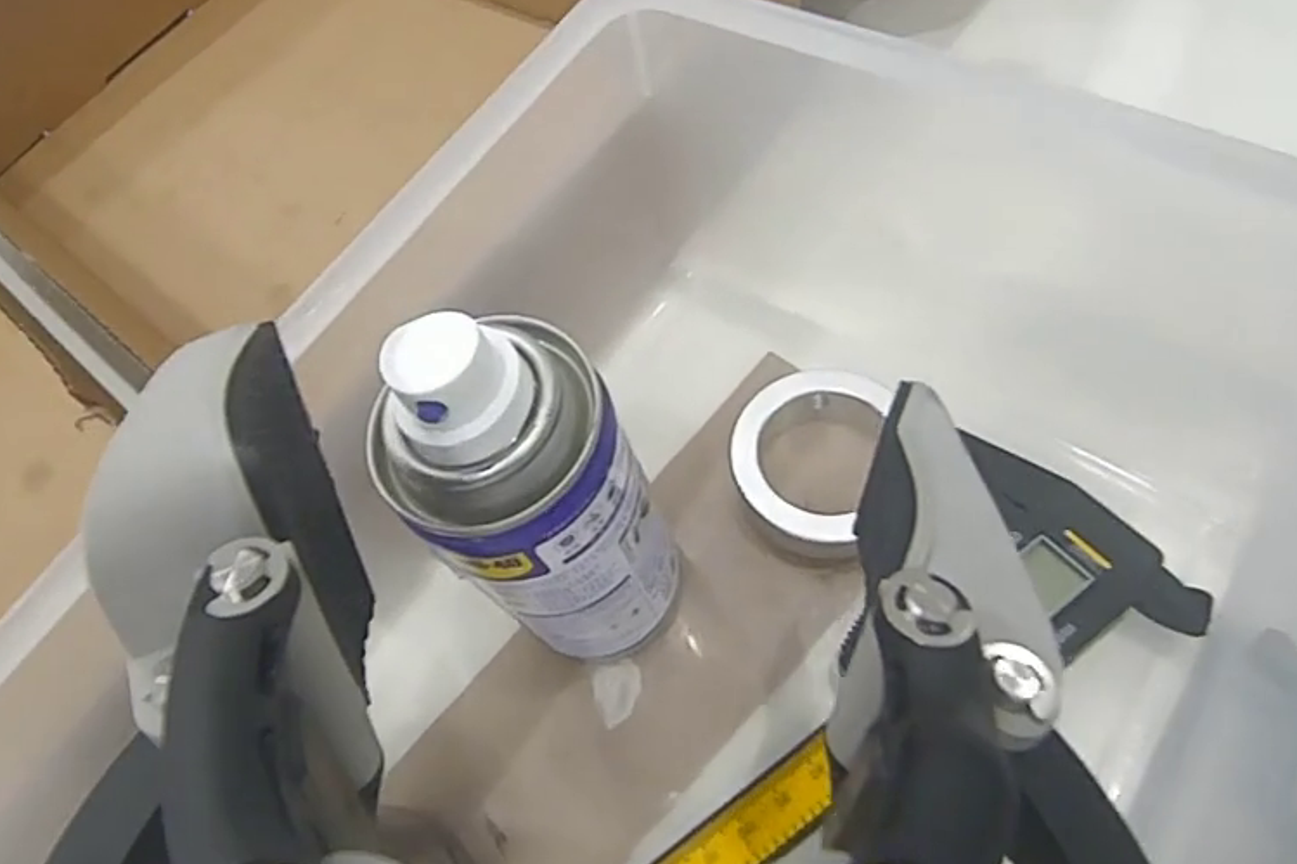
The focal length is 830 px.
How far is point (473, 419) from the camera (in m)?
0.131
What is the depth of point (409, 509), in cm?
13.9
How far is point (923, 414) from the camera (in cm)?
11.4
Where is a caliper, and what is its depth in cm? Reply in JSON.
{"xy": [1081, 577], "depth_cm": 18.1}
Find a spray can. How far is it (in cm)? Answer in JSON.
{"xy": [532, 522], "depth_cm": 13.9}
